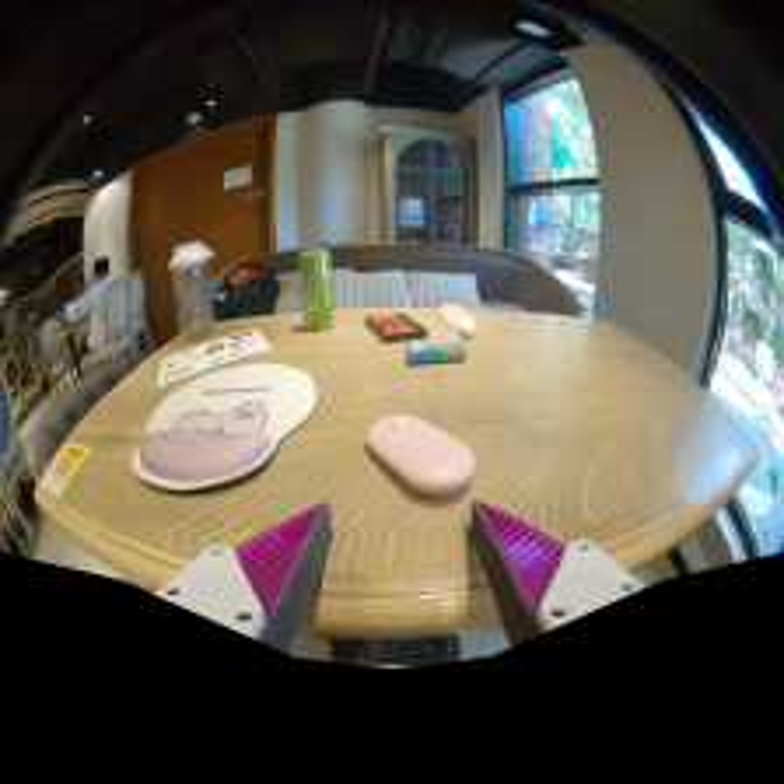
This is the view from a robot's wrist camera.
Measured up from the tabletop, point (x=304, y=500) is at zero centimetres.
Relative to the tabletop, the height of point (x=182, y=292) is eleven centimetres.
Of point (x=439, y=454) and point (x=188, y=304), point (x=439, y=454) is lower.
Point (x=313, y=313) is three centimetres above the tabletop.
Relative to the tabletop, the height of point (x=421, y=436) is two centimetres.
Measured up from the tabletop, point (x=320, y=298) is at six centimetres.
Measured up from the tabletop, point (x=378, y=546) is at zero centimetres.
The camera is eighteen centimetres above the tabletop.
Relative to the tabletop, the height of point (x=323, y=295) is seven centimetres.
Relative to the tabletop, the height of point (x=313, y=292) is seven centimetres.
